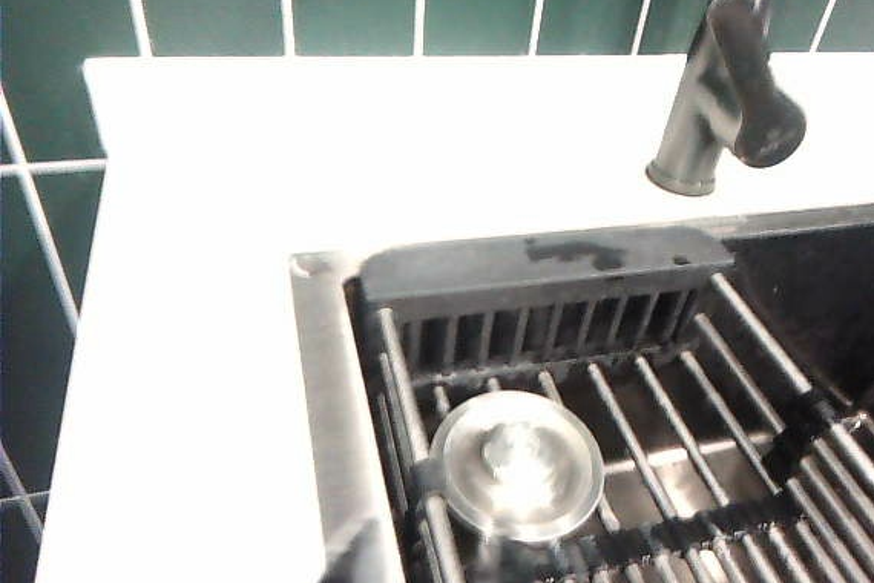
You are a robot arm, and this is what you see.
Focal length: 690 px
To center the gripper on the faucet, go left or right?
right

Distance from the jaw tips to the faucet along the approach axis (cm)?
approx. 31.0 cm

